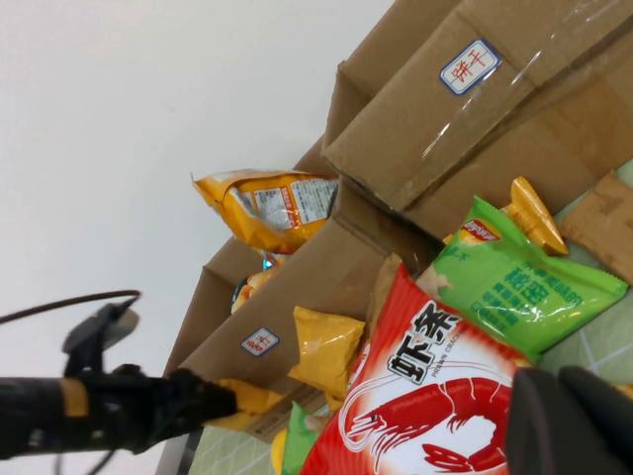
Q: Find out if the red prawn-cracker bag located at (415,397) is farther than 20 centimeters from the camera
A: Yes.
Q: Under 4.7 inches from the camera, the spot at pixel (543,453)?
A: Yes.
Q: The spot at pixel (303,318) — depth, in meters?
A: About 0.548 meters from the camera.
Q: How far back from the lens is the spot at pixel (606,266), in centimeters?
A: The spot at pixel (606,266) sits about 42.5 centimeters away.
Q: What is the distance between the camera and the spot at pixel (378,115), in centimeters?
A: Somewhere near 46.0 centimeters.
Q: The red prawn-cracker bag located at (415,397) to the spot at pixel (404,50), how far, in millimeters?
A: Best guess: 383 millimeters.
